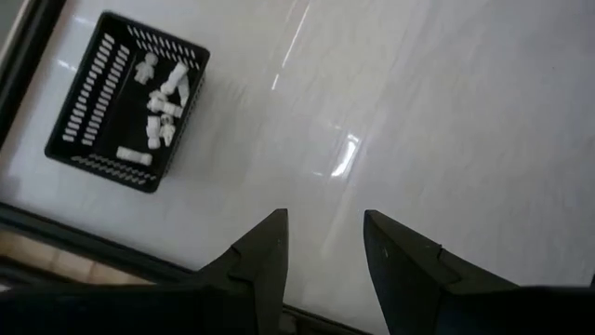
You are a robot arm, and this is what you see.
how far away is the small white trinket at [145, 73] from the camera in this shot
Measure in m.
About 0.336 m.
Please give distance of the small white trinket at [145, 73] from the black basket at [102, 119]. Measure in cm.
Straight line: 7.0 cm.
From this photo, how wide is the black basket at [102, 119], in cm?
About 11.4 cm.
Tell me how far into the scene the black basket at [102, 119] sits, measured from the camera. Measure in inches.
That's 13.1 in.
